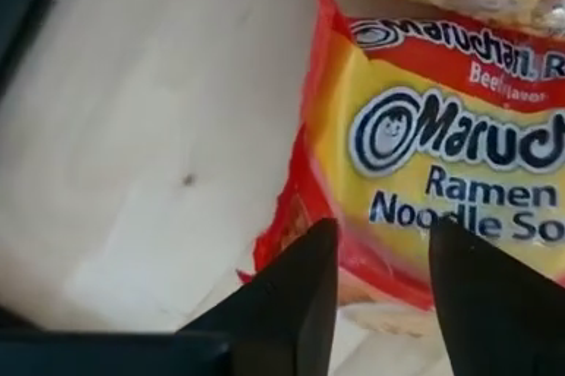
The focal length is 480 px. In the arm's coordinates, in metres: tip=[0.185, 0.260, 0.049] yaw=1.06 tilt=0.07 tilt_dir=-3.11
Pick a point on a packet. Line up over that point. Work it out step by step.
Packet: pixel (477, 123)
Where the gripper would land: (379, 213)
Gap right in the image ~ 0.026 m
Gap up in the image ~ 0.020 m
Image right, in the arm's axes = (cos(yaw), sin(yaw)) = (cos(1.06), sin(1.06)) = (0.489, 0.872)
Image up, in the arm's axes = (-sin(yaw), cos(yaw)) = (-0.872, 0.489)
Move = gap right * image right + gap up * image up = 0.026 * (0.489, 0.872) + 0.020 * (-0.872, 0.489) = (-0.005, 0.032) m
New position = tip + move = (0.185, 0.260) + (-0.005, 0.032) = (0.180, 0.292) m
Length of the move = sqrt((-0.005)**2 + 0.032**2) = 0.032 m
Lined up to begin with (within 0.02 m)? 0.032 >= 0.02, so no
